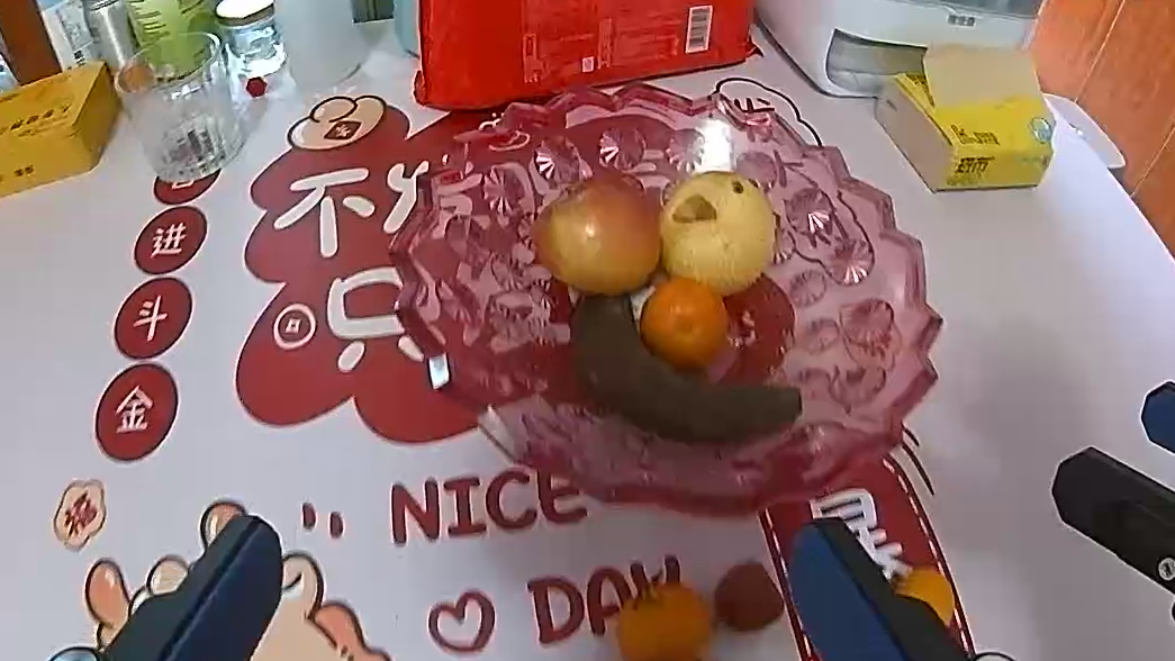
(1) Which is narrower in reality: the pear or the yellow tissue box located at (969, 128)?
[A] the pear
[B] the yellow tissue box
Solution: A
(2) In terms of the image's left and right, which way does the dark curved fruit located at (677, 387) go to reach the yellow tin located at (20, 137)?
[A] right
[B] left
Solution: B
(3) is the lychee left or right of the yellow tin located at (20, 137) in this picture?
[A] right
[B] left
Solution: A
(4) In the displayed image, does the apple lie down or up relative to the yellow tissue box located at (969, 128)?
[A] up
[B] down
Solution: B
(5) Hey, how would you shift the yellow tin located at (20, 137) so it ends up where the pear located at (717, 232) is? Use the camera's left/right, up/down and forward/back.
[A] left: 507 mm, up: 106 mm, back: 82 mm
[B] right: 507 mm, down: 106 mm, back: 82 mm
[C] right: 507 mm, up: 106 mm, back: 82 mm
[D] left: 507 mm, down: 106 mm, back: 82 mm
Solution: B
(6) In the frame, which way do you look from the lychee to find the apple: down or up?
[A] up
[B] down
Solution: A
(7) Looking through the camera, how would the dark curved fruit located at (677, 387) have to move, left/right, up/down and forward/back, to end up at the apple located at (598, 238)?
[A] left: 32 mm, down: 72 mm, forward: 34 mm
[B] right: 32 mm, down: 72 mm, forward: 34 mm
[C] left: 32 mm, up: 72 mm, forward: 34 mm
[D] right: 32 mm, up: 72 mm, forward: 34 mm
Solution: C
